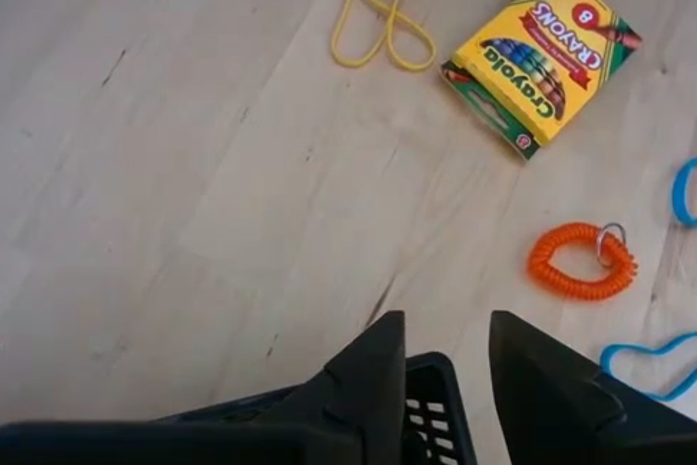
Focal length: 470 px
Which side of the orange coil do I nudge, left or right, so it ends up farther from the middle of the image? left
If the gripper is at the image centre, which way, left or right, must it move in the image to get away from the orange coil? left
